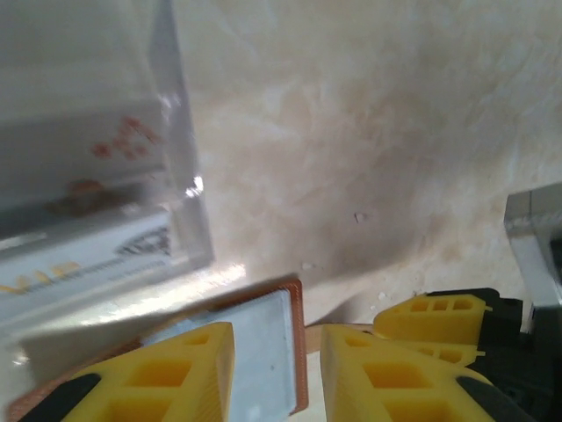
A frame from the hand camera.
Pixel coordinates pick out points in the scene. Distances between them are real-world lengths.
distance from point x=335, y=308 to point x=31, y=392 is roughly 18.2 centimetres
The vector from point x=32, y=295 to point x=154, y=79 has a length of 10.5 centimetres.
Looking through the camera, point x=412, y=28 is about 22.7 centimetres away.
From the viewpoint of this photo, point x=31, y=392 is 16.2 centimetres away.
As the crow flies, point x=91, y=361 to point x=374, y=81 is 22.9 centimetres.
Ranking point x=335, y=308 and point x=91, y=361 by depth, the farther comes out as point x=335, y=308.
